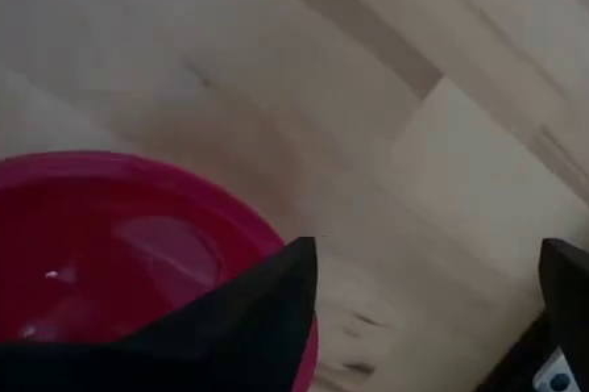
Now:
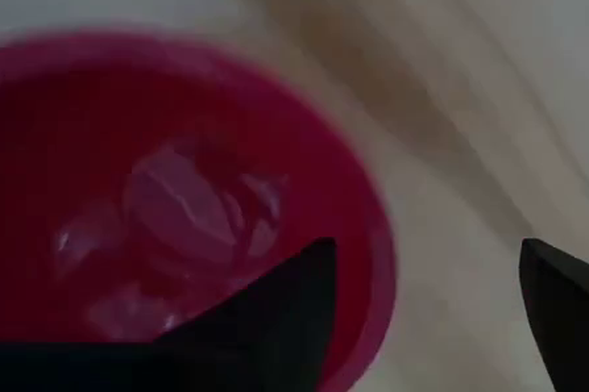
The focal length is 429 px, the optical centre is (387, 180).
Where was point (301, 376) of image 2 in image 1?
on the gripper
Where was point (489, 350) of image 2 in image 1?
[371, 180]
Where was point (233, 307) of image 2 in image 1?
on the gripper
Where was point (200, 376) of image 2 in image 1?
on the gripper
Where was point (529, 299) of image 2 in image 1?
on the gripper
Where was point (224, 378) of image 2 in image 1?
on the gripper
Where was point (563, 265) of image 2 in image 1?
on the gripper
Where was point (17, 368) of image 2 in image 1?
on the gripper
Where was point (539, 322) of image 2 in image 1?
on the gripper
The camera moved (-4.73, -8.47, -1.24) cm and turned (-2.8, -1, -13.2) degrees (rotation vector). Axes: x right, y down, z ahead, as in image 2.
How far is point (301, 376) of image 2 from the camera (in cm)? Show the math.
Match in image 1: it moves with the camera, so can't triangulate
Depth by eye ≈ 7.7 cm
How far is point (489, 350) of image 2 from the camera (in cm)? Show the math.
Match in image 1: (371, 180)
Lens distortion: small
Without the rotation = (371, 180) rotated by (2.8, 1, 13.2) degrees = (381, 156)
Parallax in y = 156 - 350 = -194 px
Pixels from centre = 156 - 180 = -24 px
Depth = (focal length · move down - pixels from centre · move ahead) / parallax = (429 · (-8.47) - (-24) · (-1.24)) / (-194) = (-3633.63 - 29.76) / (-194) = -3663.39 / (-194) = 18.9 cm
